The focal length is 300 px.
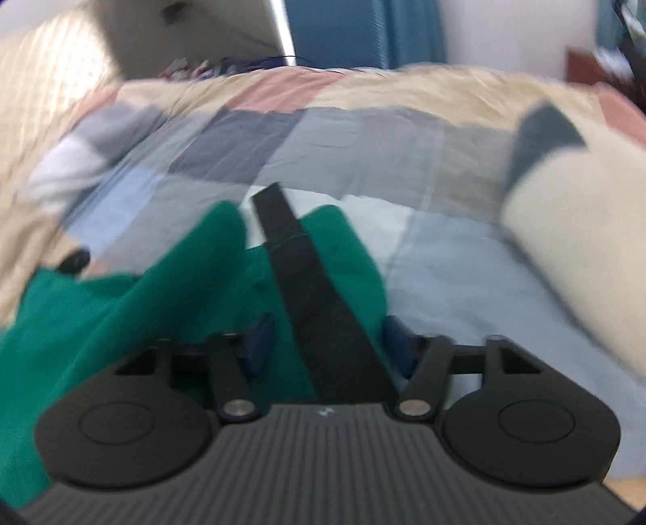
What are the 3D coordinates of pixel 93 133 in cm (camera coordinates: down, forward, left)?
(-22.6, 40.7, 44.9)

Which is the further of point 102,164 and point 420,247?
point 102,164

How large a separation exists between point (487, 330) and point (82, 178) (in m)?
0.615

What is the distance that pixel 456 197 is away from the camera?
0.765 ft

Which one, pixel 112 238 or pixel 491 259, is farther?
pixel 112 238

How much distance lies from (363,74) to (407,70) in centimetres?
7.6

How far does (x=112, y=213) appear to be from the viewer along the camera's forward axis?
370 millimetres

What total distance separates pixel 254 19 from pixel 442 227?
1213mm

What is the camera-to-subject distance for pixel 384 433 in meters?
0.049

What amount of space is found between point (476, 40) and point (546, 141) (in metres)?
1.843

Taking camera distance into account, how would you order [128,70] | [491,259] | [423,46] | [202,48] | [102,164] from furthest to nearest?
[423,46] → [202,48] → [128,70] → [102,164] → [491,259]

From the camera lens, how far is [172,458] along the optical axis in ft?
0.126

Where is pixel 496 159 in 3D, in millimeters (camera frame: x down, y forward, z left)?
(-91, 251, -165)

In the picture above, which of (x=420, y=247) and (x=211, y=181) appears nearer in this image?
(x=420, y=247)

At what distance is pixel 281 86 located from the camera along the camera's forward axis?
483mm

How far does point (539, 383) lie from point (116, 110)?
72.9cm

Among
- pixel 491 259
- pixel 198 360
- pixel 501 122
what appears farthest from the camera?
pixel 501 122

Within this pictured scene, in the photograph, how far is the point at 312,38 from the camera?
3.094ft

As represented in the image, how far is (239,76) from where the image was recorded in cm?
56.9

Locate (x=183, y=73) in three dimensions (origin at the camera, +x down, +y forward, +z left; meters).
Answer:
(-0.743, 0.977, 0.600)

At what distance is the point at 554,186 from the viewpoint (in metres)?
0.174

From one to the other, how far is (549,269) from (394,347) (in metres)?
0.141

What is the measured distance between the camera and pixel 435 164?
26.3 cm
